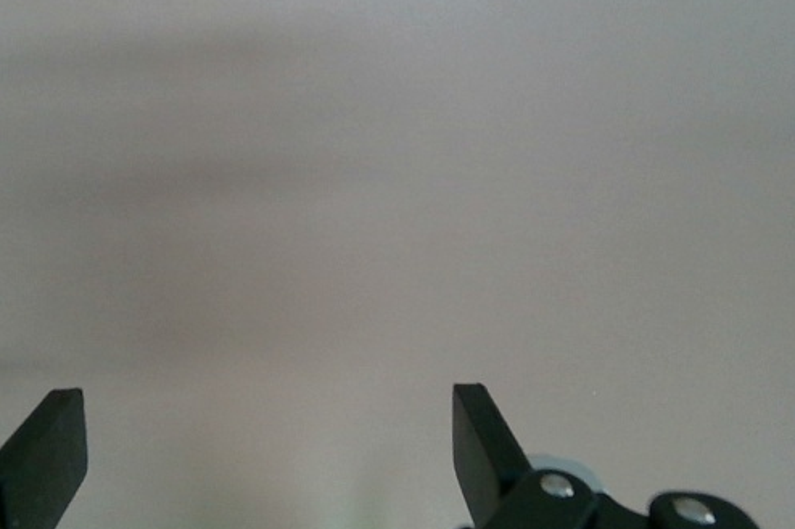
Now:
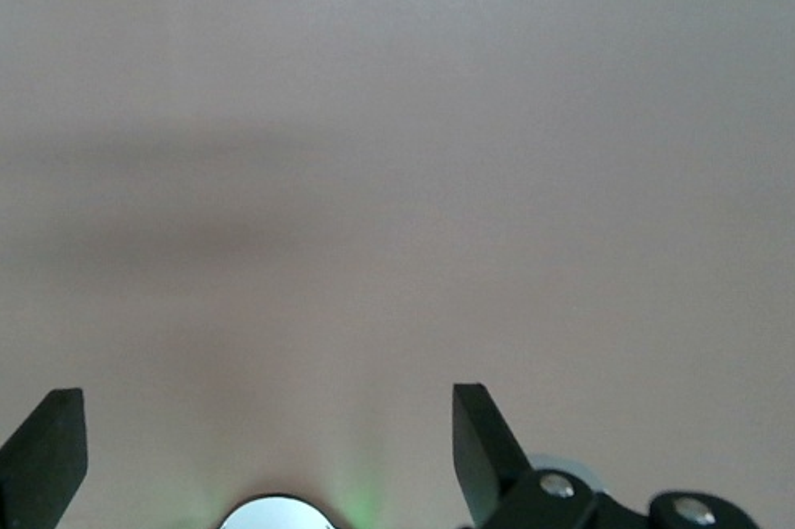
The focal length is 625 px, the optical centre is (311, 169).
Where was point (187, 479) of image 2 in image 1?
out of view
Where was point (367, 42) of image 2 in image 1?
[360, 116]
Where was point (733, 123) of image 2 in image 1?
[775, 195]
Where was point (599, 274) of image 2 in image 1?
[620, 357]
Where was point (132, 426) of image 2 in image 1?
[113, 522]
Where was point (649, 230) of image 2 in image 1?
[676, 311]
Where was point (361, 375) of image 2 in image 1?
[359, 466]
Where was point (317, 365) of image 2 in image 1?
[311, 457]
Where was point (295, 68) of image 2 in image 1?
[277, 147]
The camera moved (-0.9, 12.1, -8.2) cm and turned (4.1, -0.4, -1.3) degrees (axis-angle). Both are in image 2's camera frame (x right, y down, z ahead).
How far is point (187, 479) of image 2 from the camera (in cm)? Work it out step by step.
Match in image 1: out of view, so can't triangulate
Estimated depth ≈ 72.9 cm
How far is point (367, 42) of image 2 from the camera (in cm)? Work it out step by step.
Match in image 1: (360, 116)
Lens distortion: small
With the camera's turn undone = (360, 116) rotated by (-4.1, 0.4, 1.3) degrees = (365, 162)
Shift in y = 162 - 42 = 120 px
Pixels from centre = 162 - 169 = -7 px
Depth = (focal length · move down - pixels from centre · move ahead) / shift = (625 · 12.1 - (-7) · (-8.2)) / 120 = (7562.5 - 57.4) / 120 = 7505.1 / 120 = 62.5 cm
